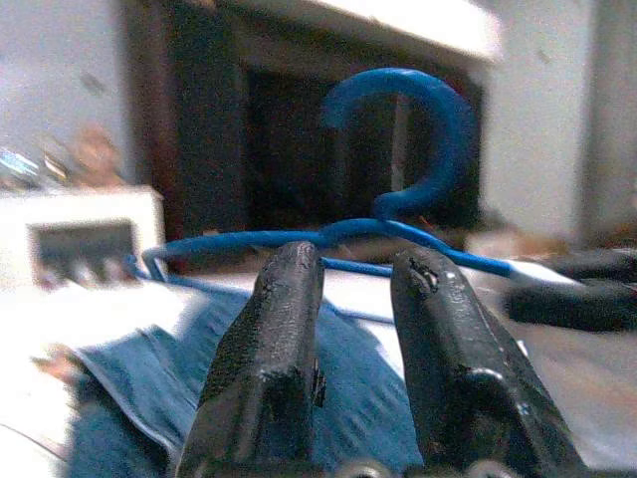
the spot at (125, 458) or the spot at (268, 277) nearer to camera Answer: the spot at (268, 277)
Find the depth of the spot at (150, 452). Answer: 17.9 cm
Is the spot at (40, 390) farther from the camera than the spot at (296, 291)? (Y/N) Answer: Y
